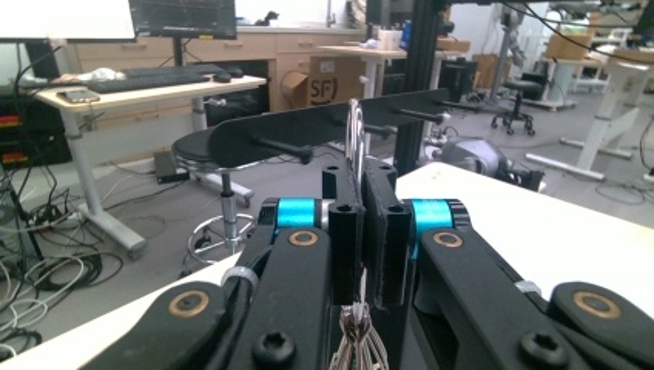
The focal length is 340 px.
depth of pixel [232, 62]
About 2.39 m.
what depth is pixel [110, 168] at
About 2.10 m.
Pixel [303, 71] is how far from the camera?
About 2.64 m.
How far is pixel [236, 60] from where the picture was taken?
About 2.41 m.
what is distance of pixel [623, 97] to the camera
About 2.09 m.
how far away is pixel [47, 210] from the camera in this shot
About 1.54 m.
